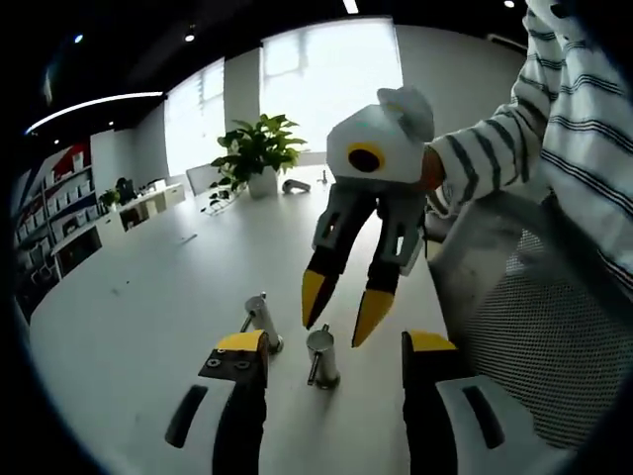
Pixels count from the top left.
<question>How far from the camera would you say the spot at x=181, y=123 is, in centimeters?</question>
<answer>About 260.5 centimeters.</answer>
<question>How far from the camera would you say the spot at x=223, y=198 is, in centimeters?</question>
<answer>About 65.4 centimeters.</answer>
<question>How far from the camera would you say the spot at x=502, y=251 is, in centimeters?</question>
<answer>About 19.6 centimeters.</answer>
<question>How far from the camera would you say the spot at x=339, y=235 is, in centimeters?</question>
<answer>About 17.5 centimeters.</answer>
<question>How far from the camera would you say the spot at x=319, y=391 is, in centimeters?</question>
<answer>About 15.3 centimeters.</answer>
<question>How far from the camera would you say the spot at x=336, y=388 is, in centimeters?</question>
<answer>About 15.6 centimeters.</answer>
